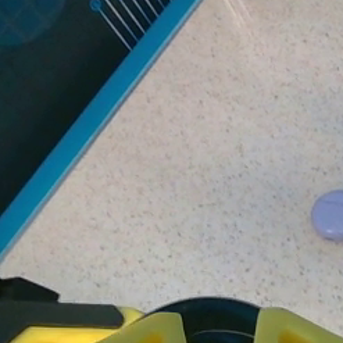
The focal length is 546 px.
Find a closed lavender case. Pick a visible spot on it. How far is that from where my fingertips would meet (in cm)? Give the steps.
Where the fingertips would meet: pixel (220, 342), depth ≈ 9.3 cm
Closed lavender case: pixel (336, 213), depth ≈ 49.6 cm
Ahead = object depth - fingertip depth = 49.6 - 9.3 = 40.3 cm
Right of the fingertips ≈ 11.1 cm
Down from the fingertips ≈ 3.2 cm
Total distance = sqrt(ahead^2 + right^2 + down^2) = sqrt(40.3^2 + 11.1^2 + 3.2^2) = 41.9 cm
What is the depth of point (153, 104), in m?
0.731
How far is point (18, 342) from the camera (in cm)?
13.8
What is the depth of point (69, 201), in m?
0.688
